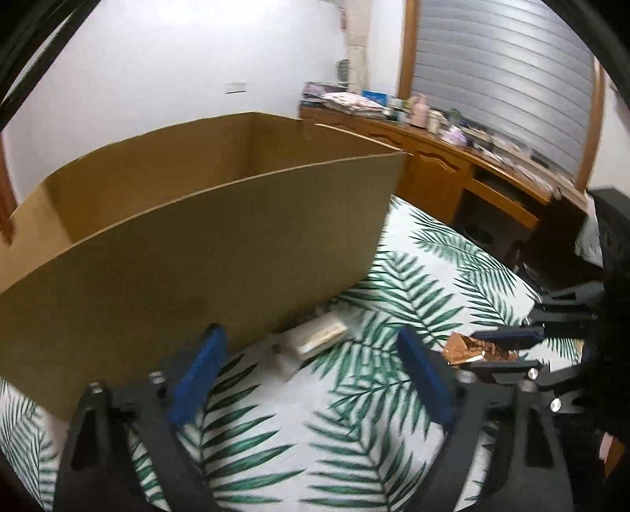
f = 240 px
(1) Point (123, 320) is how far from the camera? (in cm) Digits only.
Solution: 8.0
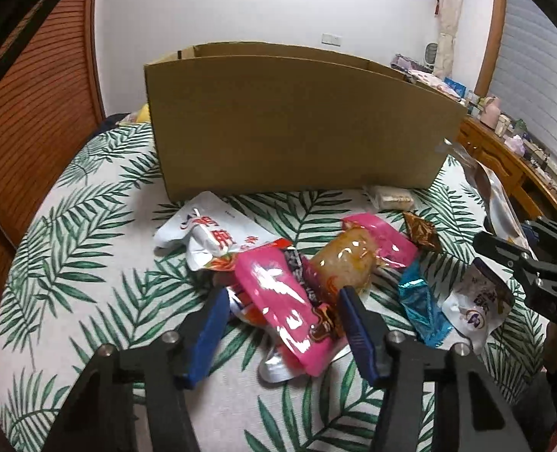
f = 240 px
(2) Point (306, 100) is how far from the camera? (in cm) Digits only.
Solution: 15.2
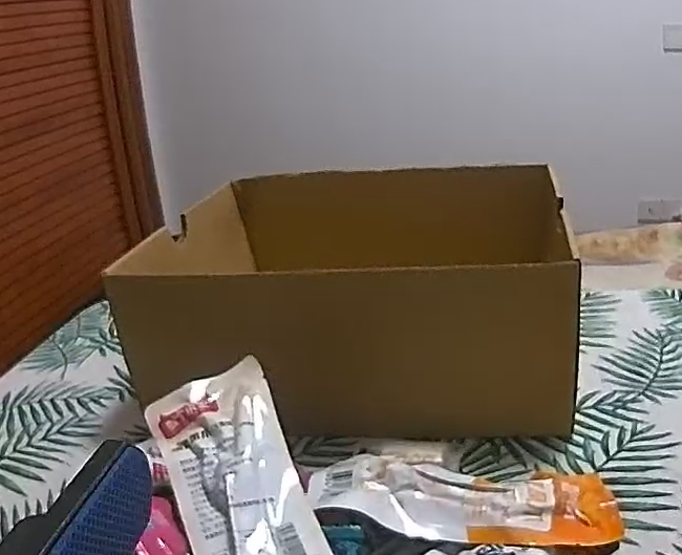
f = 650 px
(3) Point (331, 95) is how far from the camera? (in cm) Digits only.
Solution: 222.6
